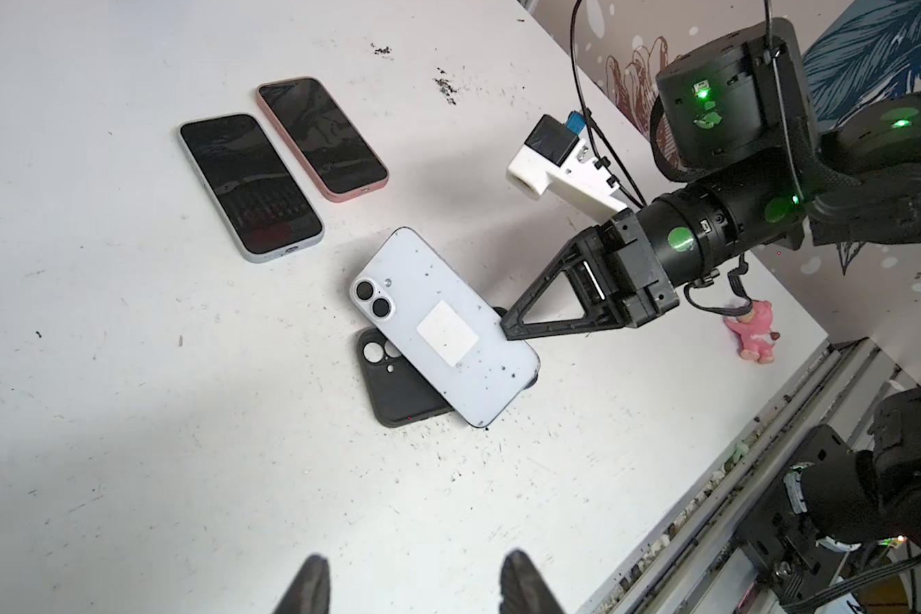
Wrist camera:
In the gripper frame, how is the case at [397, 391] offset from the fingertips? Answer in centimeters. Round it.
1 cm to the left, 13 cm down and 23 cm forward
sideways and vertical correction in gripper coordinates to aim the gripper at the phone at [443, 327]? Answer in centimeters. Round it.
3 cm to the right and 9 cm down
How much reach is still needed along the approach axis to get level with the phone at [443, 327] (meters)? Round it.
0.25 m
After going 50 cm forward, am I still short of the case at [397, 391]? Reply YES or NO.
NO
